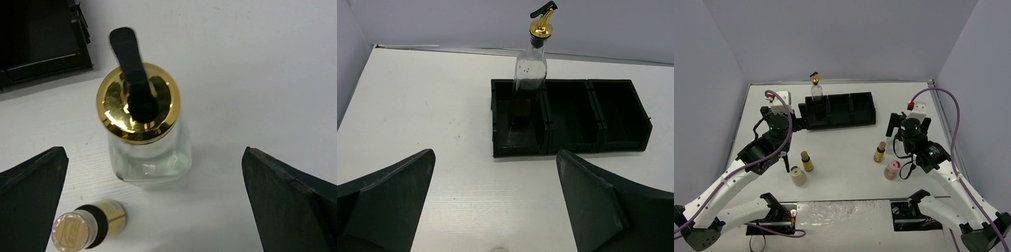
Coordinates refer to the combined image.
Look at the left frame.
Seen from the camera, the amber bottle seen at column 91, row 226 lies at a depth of 9 inches.
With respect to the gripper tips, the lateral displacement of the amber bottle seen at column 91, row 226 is 2 inches left.
